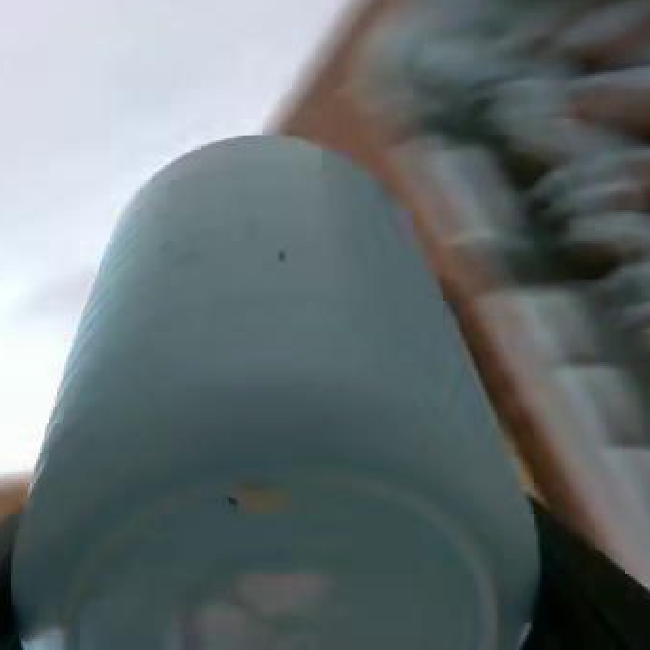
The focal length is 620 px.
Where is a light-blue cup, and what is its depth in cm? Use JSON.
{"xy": [277, 506], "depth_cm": 6.6}
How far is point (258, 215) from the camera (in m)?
0.097
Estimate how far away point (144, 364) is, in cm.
7.3
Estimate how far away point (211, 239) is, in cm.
9.2
